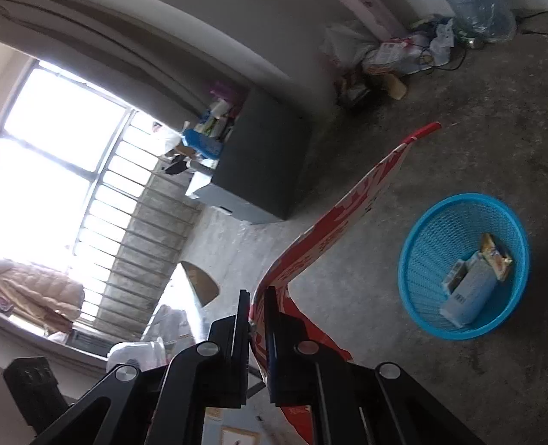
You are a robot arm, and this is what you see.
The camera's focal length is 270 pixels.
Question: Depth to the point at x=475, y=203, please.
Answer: around 369 mm

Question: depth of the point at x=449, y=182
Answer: around 624 mm

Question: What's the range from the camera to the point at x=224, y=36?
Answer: around 948 mm

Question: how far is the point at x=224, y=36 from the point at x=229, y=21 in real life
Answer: around 80 mm

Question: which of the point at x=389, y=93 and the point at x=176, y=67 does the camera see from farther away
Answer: the point at x=176, y=67

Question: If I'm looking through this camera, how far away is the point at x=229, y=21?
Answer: around 915 mm

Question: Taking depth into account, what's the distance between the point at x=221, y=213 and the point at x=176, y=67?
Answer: around 1131 mm

